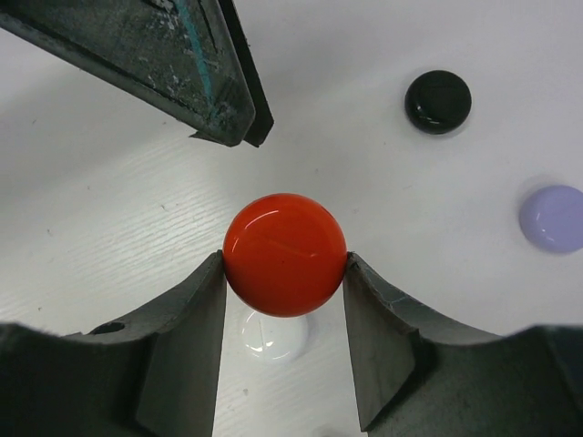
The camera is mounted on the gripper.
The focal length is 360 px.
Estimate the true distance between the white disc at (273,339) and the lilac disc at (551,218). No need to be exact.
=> About 21 cm.
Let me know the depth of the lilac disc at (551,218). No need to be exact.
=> About 25 cm.
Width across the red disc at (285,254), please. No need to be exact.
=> About 5 cm.
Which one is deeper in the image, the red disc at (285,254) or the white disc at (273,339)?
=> The white disc.
